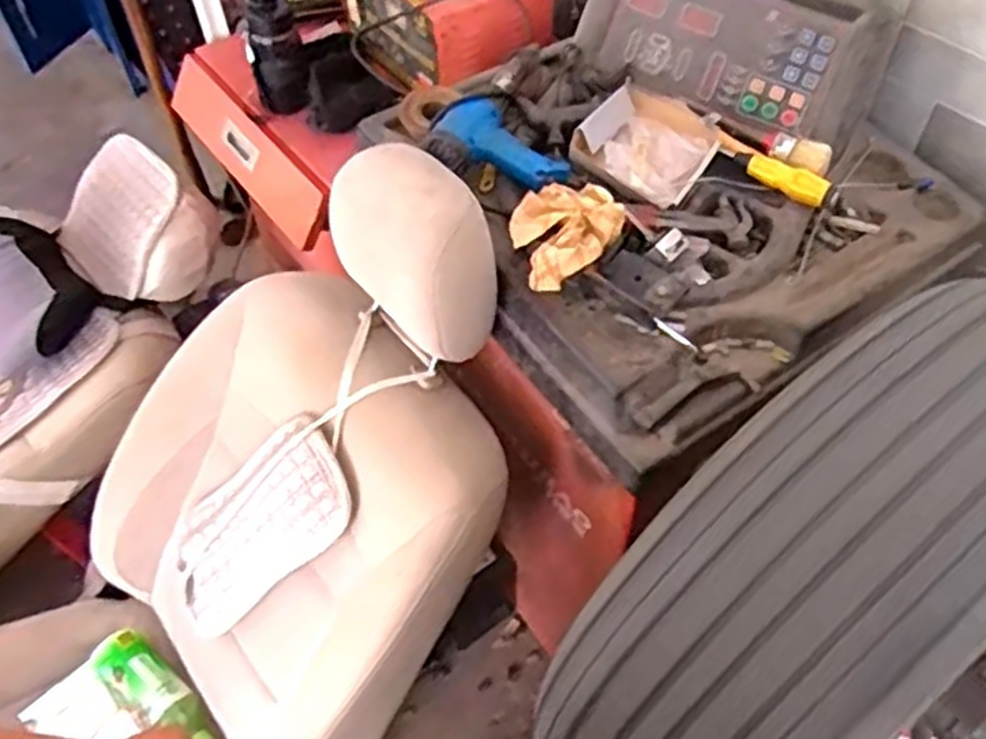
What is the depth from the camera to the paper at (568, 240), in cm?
87.7
